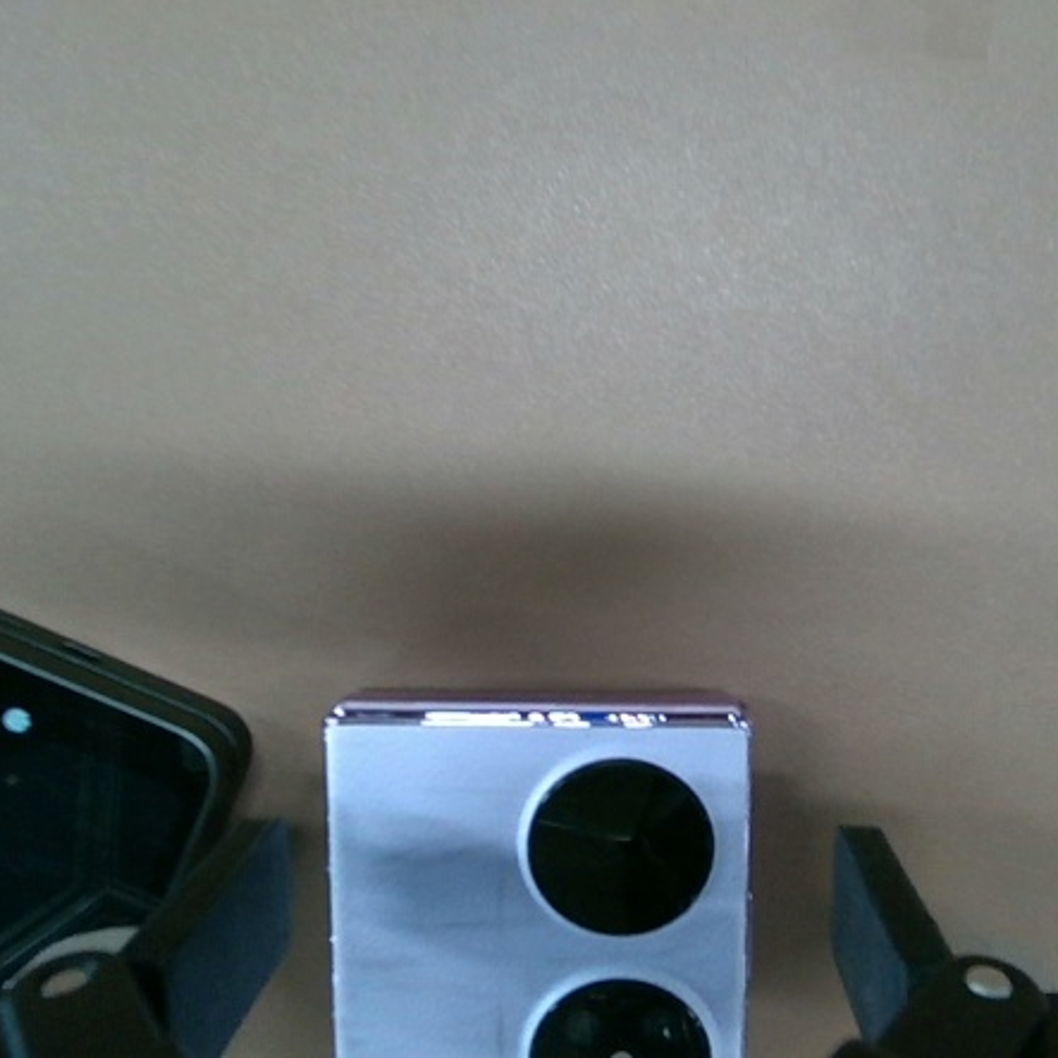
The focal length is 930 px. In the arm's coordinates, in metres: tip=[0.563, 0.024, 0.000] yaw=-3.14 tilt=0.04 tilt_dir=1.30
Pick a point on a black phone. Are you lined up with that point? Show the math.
Black phone: at (37, 784)
Going straight down, the gripper lands at: (563, 845)
Offset right in the picture ≈ -0.092 m
Offset up in the picture ≈ 0.013 m
Picture right, in the arm's axes = (cos(yaw), sin(yaw)) = (cos(-3.14), sin(-3.14)) = (-1.000, -0.002)
Picture up, in the arm's axes = (-sin(yaw), cos(yaw)) = (0.002, -1.000)
Move = offset right × picture right + offset up × picture up = -0.092 × (-1.000, -0.002) + 0.013 × (0.002, -1.000) = (0.092, -0.013) m
Target = tip + move = (0.563, 0.024) + (0.092, -0.013) = (0.655, 0.011) m
Length of the move = √(0.092² + (-0.013)²) = 0.093 m
Lined up (within 0.02 m)? 0.093 ≥ 0.02, so no
